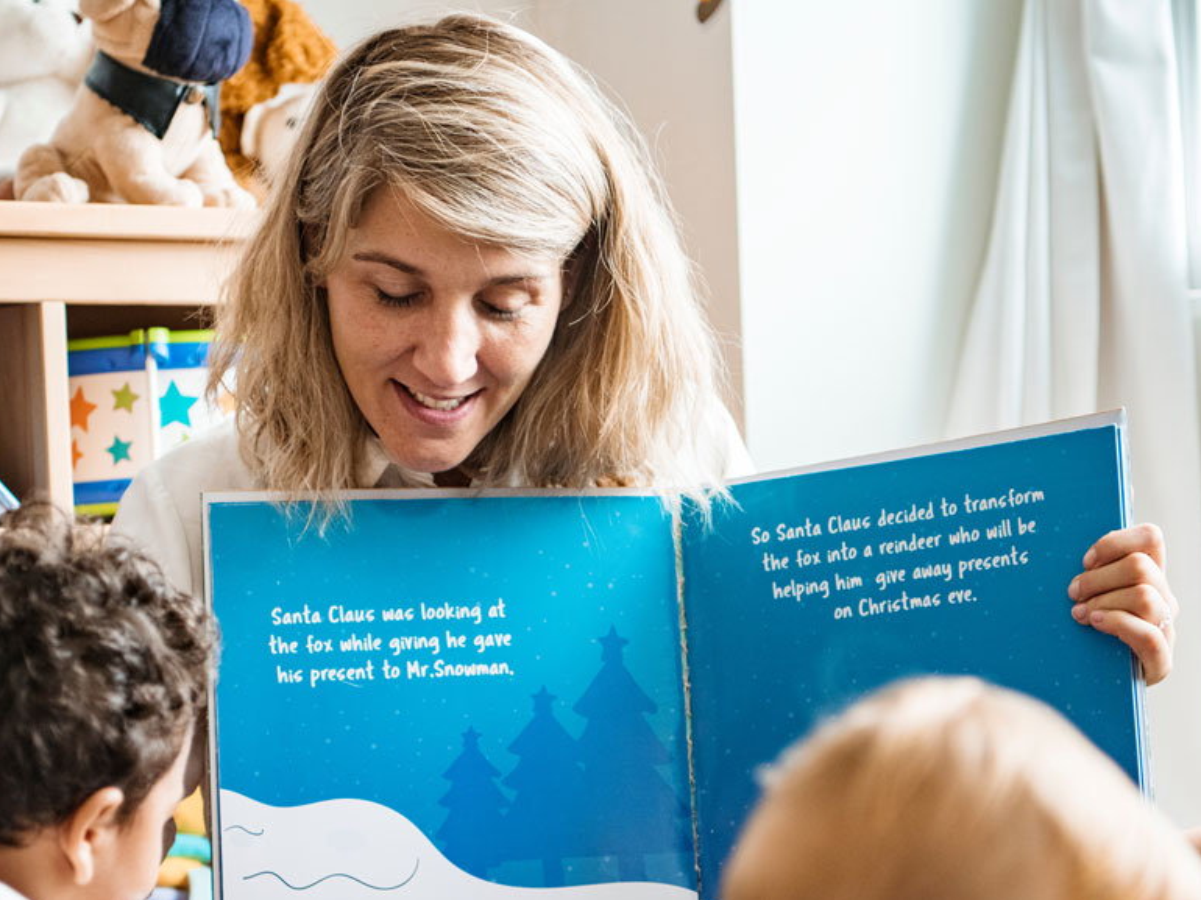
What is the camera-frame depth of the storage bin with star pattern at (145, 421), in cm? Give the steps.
Edge pixels: (109, 337), (109, 516)
Physical span across the line of sight: about 19.9 cm
Apparent span = 516 - 337 = 179 px
Focal length: about 1760 px
Distance = focal length * physical span / apparent span = 1760 * 19.9 / 179 = 195.7 cm
